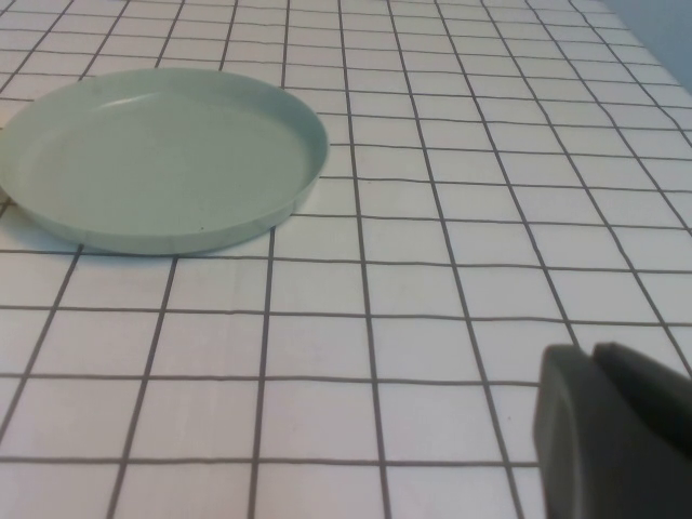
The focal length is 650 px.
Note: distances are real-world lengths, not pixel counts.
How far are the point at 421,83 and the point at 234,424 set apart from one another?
1.190 ft

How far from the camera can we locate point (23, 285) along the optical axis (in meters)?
0.328

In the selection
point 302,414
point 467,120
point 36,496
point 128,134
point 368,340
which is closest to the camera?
point 36,496

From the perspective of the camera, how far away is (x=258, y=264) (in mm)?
353

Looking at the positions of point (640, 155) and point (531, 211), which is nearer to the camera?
point (531, 211)

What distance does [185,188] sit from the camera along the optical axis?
0.399 metres

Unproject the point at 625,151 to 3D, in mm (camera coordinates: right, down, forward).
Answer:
(202, -87, 475)

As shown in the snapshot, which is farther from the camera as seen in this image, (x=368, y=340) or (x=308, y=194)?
(x=308, y=194)

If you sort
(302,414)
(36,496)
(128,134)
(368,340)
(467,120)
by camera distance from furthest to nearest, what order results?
1. (467,120)
2. (128,134)
3. (368,340)
4. (302,414)
5. (36,496)

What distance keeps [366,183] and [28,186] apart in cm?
20.1

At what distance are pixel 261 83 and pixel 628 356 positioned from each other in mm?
407

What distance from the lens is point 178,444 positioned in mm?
264

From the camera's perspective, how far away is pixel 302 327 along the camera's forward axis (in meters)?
0.319

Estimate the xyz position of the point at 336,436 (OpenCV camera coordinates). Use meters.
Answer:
(-0.003, 0.067, 0.272)

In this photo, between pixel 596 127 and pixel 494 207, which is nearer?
pixel 494 207

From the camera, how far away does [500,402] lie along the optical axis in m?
0.292

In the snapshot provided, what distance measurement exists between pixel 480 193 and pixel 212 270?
181 mm

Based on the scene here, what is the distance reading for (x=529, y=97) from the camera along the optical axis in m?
0.534

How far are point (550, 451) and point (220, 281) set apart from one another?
25.0 cm

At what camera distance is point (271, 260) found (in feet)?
1.170

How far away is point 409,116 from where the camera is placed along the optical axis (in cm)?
49.6

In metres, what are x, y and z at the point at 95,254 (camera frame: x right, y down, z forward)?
(-0.132, -0.010, 0.350)
